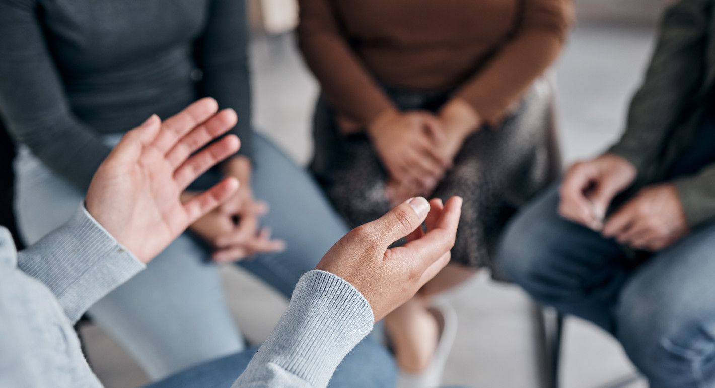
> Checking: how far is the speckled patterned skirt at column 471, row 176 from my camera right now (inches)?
50.1 inches.
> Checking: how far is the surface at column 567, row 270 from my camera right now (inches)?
47.7 inches.
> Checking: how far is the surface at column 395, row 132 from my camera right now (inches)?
51.7 inches.
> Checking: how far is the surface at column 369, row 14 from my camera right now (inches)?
52.1 inches.
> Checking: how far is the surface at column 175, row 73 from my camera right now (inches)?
50.0 inches.
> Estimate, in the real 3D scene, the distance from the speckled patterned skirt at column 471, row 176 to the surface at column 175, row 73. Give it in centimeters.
50.5 centimeters.
